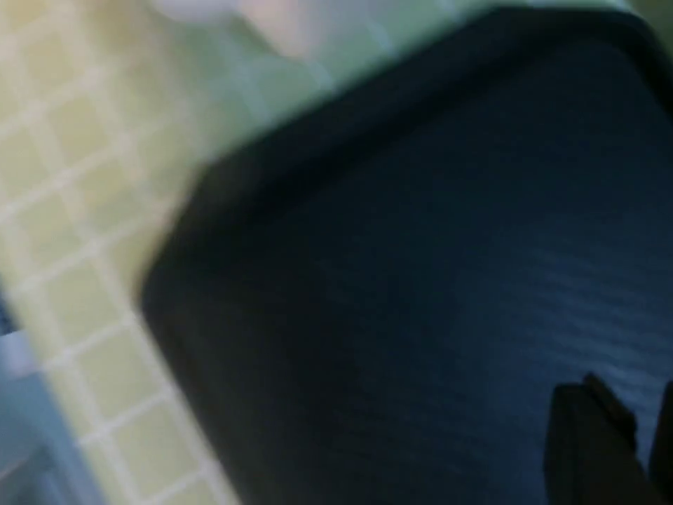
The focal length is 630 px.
The camera sees the spot at <42, 364> at a depth of 14.7 in.
The picture puts the spot at <584, 124> at a depth of 13.2 in.
The camera sees the spot at <85, 278> at a depth of 14.8 in.
Measured from the camera, the spot at <663, 251> is 12.6 in away.
Measured from the camera, the spot at <106, 422> is 14.3 in away.
The spot at <123, 213> appears at a camera distance of 14.9 in.
The spot at <330, 332> is at a depth of 13.7 in.
